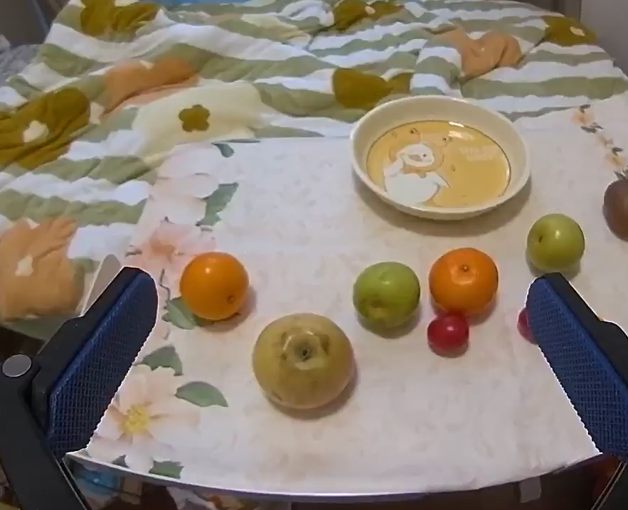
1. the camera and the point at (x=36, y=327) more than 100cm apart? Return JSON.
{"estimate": false}
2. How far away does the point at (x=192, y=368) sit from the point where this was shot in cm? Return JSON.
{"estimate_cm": 35.2}
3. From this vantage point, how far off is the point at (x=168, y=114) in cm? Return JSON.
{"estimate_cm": 84.8}
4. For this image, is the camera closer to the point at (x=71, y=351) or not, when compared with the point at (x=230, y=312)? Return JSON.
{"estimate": true}
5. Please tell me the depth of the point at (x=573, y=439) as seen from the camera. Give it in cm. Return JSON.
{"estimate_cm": 27.1}
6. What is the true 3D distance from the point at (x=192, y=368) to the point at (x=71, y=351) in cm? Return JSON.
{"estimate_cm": 28.9}
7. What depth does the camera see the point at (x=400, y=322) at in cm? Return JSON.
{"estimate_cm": 34.3}
